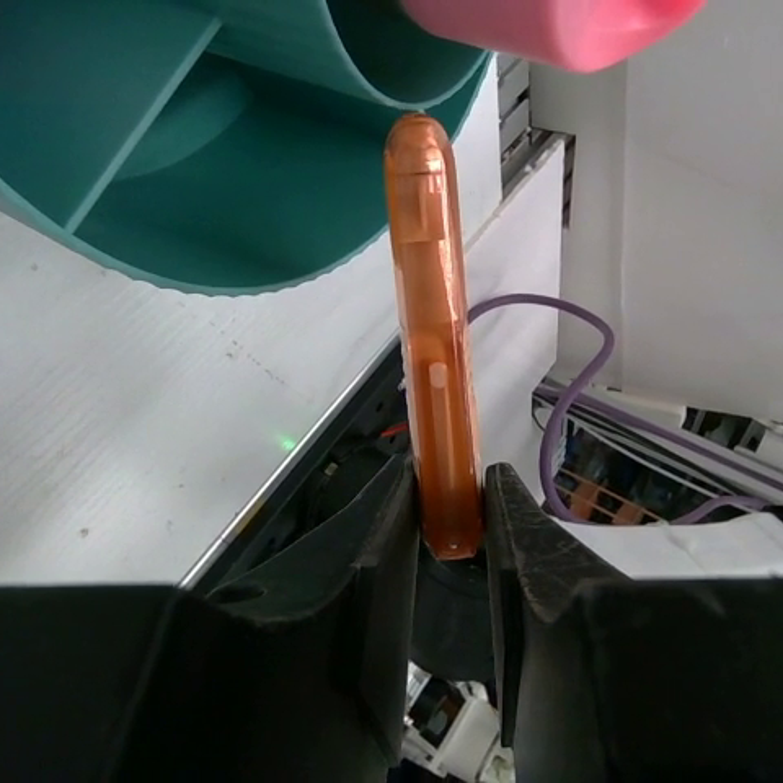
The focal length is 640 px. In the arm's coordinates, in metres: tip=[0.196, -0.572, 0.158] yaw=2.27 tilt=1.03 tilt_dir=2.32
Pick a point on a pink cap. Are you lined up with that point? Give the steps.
Pink cap: pixel (568, 33)
Where the gripper would land, going straight down: (75, 283)
Offset right in the image ≈ 0.013 m
Offset up in the image ≈ 0.092 m
Image right, in the arm's axes = (cos(yaw), sin(yaw)) = (cos(2.27), sin(2.27)) = (-0.644, 0.765)
Image up, in the arm's axes = (-sin(yaw), cos(yaw)) = (-0.765, -0.644)
Move = offset right × image right + offset up × image up = 0.013 × (-0.644, 0.765) + 0.092 × (-0.765, -0.644) = (-0.079, -0.049) m
New position = tip + move = (0.196, -0.572) + (-0.079, -0.049) = (0.117, -0.621) m
Distance to move = √((-0.079)² + (-0.049)²) = 0.093 m
Lined up (within 0.02 m)? 0.093 ≥ 0.02, so no
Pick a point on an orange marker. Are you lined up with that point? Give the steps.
Orange marker: pixel (420, 162)
Where the gripper would land, going straight down: (75, 283)
Offset right in the image ≈ 0.011 m
Offset up in the image ≈ 0.068 m
Image right, in the arm's axes = (cos(yaw), sin(yaw)) = (cos(2.27), sin(2.27)) = (-0.644, 0.765)
Image up, in the arm's axes = (-sin(yaw), cos(yaw)) = (-0.765, -0.644)
Move = offset right × image right + offset up × image up = 0.011 × (-0.644, 0.765) + 0.068 × (-0.765, -0.644) = (-0.059, -0.035) m
New position = tip + move = (0.196, -0.572) + (-0.059, -0.035) = (0.137, -0.607) m
Distance to move = √((-0.059)² + (-0.035)²) = 0.069 m
Lined up (within 0.02 m)? 0.069 ≥ 0.02, so no
